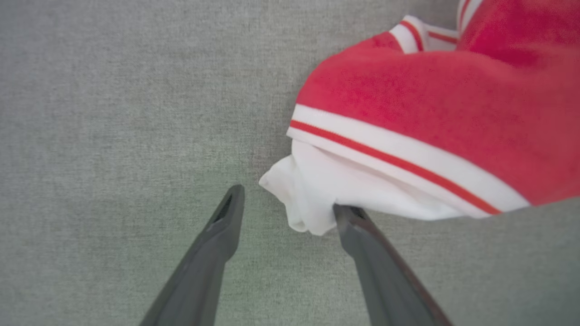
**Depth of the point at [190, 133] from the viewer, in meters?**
0.117 m from the camera.

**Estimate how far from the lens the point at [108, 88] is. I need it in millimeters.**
Close to 118 mm.

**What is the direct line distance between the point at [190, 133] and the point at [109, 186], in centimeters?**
Estimated: 5.3 cm.

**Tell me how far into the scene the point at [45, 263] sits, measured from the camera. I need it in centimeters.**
Maybe 11.9 cm.

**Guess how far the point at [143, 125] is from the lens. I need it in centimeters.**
Roughly 11.7 cm from the viewpoint.

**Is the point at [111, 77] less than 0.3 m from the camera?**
Yes

